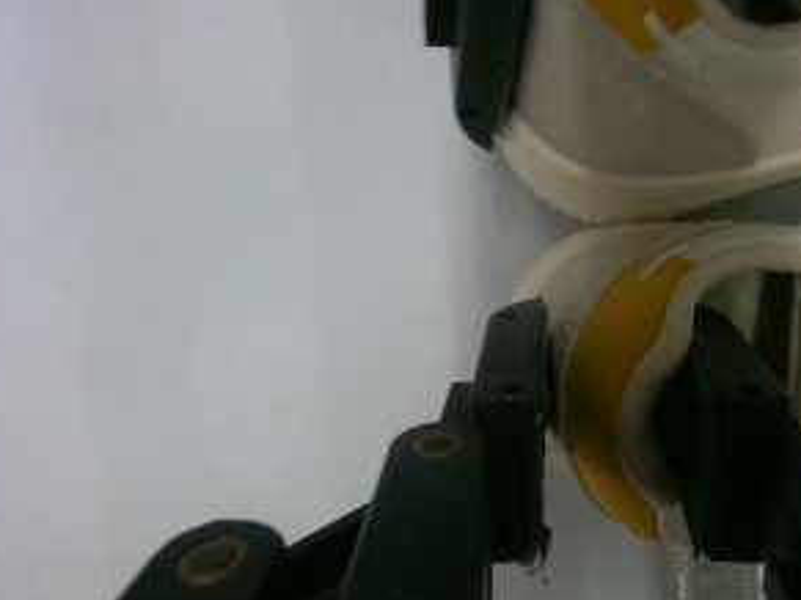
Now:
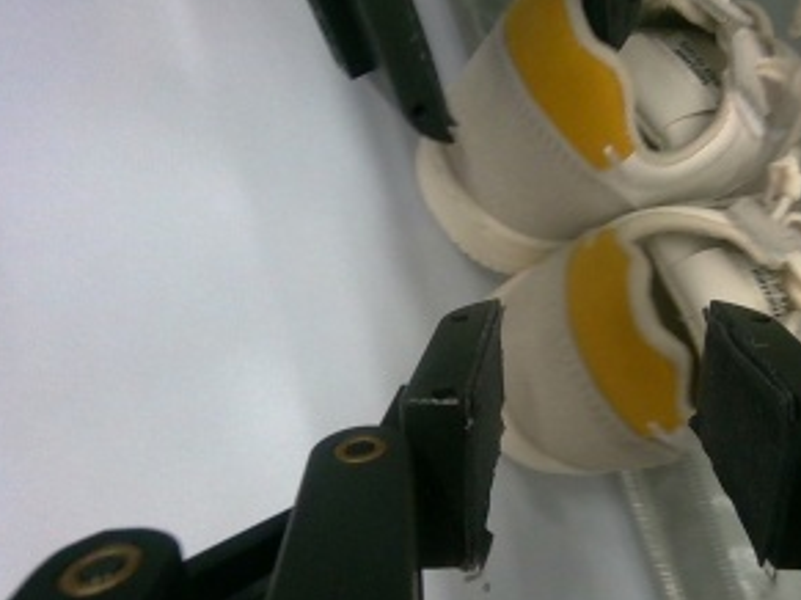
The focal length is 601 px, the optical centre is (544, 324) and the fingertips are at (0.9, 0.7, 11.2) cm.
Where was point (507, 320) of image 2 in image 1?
[554, 317]
